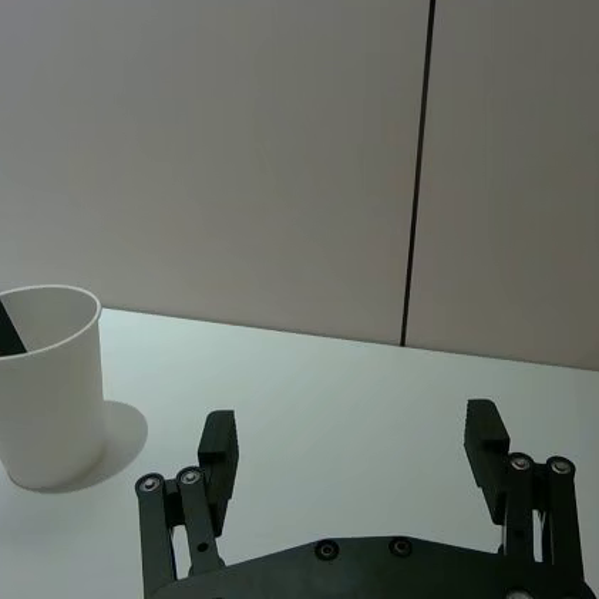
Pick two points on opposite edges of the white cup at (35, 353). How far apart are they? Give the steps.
Real size ≈ 13.0 cm
Endpoints: (4, 293), (93, 464)
Size in pixels = √((93 - 4)² + (464 - 293)²) = 193 px
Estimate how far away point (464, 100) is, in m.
0.43
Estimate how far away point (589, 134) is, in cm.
41.8
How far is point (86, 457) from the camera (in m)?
0.37
